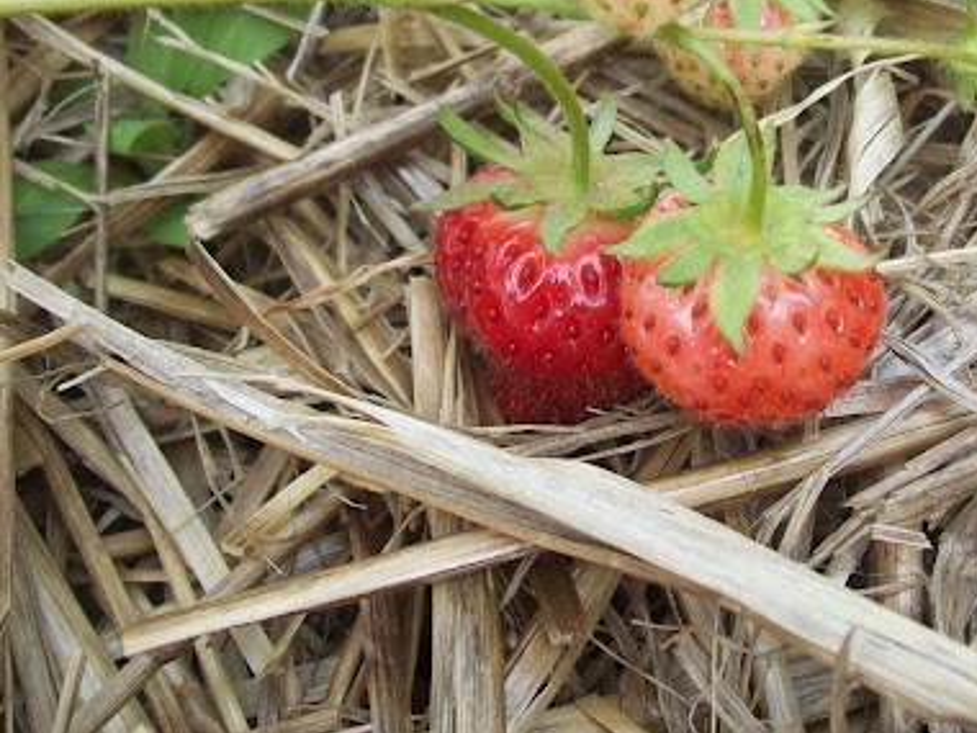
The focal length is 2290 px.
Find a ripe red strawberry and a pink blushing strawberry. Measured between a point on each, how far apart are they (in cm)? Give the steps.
Ripe red strawberry: at (543, 273), depth ≈ 25.4 cm
Pink blushing strawberry: at (749, 304), depth ≈ 23.6 cm
Offset across the image ≈ 2.1 cm
Depth offset = 25.4 − 23.6 = 1.8 cm
Straight-line distance = √(offset across the image² + depth offset²) = √(2.1² + 1.8²) = 2.8 cm
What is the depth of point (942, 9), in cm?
29.4
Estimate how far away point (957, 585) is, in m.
0.251
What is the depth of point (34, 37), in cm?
31.1
